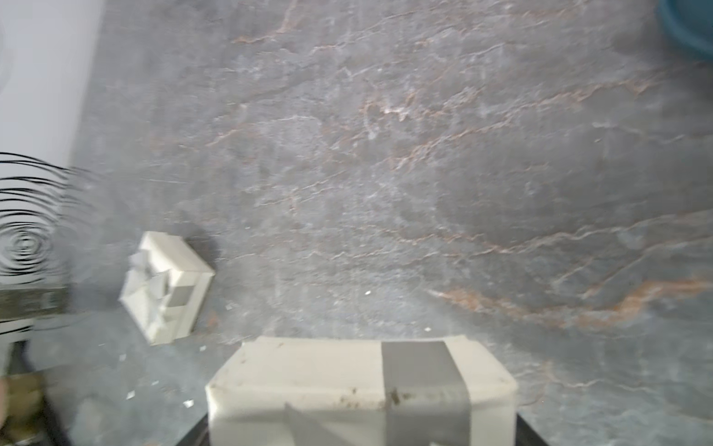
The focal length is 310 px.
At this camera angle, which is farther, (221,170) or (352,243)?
(221,170)

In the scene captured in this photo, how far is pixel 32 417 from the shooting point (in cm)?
48.0

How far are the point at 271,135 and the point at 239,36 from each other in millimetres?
124

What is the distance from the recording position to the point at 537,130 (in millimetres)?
171

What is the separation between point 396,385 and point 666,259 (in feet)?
0.490

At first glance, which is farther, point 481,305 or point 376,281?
point 376,281

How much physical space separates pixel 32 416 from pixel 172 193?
447 millimetres

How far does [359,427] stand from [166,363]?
1.145 feet

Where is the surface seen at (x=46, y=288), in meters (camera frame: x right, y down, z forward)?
(-0.464, 0.093, 0.463)

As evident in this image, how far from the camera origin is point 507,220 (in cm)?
17.3

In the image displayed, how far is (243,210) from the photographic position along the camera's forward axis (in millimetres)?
293

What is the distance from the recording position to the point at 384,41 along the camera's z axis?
0.233m

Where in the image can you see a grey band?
(427,386)

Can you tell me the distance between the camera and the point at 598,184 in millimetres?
153

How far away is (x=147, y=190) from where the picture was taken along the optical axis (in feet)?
1.294

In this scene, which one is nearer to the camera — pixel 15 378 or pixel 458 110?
pixel 458 110

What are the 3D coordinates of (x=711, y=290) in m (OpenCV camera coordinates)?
(0.151, 0.027, 0.127)

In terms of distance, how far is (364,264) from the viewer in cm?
21.8
